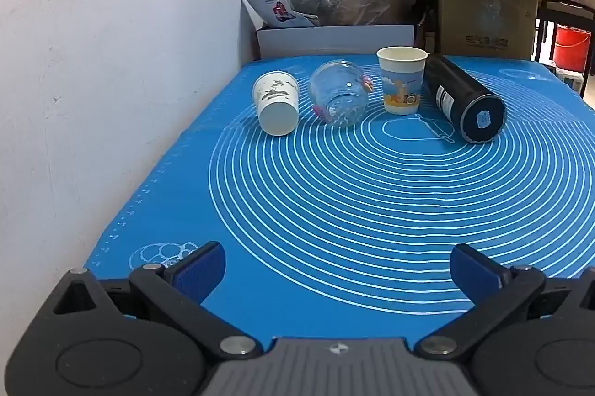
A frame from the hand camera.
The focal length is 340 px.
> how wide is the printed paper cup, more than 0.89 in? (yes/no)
yes
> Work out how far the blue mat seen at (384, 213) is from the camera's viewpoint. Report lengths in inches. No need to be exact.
12 in
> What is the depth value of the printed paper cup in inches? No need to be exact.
17 in
